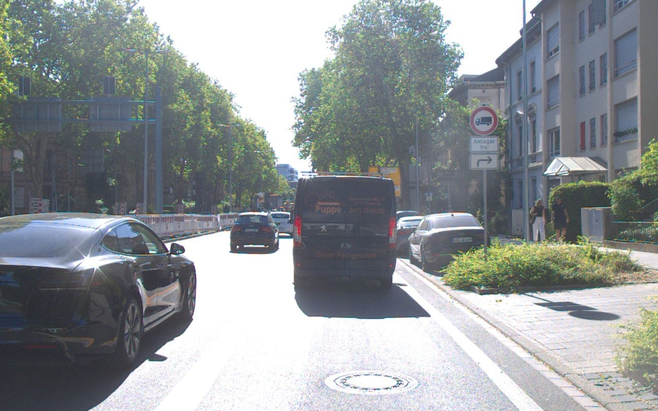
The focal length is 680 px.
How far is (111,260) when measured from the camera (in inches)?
258

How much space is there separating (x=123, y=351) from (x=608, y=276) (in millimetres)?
9796

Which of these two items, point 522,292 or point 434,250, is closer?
point 522,292

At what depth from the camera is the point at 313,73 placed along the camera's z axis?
233 ft

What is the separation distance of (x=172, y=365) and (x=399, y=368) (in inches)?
89.7

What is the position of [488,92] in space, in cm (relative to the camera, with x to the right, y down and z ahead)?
(1570, -1065, 6697)

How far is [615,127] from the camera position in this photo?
30.7m

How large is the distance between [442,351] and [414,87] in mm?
44179

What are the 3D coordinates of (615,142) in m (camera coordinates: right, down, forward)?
(13.01, -2.75, 30.75)

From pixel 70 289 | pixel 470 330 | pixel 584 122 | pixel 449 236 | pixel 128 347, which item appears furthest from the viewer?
pixel 584 122

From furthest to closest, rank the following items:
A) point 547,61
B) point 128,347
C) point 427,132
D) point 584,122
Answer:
point 427,132, point 547,61, point 584,122, point 128,347

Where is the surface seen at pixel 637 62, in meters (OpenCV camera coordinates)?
(12.80, -5.68, 28.06)

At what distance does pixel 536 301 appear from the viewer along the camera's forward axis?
11124 millimetres

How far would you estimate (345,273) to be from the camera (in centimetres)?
1280

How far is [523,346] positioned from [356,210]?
18.0ft

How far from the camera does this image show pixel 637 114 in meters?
28.7

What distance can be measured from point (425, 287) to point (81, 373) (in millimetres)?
9196

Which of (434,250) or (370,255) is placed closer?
(370,255)

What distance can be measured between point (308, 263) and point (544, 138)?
30937mm

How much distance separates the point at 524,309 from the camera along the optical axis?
10359mm

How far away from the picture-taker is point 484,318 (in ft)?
32.9

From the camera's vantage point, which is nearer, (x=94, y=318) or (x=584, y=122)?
(x=94, y=318)

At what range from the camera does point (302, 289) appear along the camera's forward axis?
538 inches
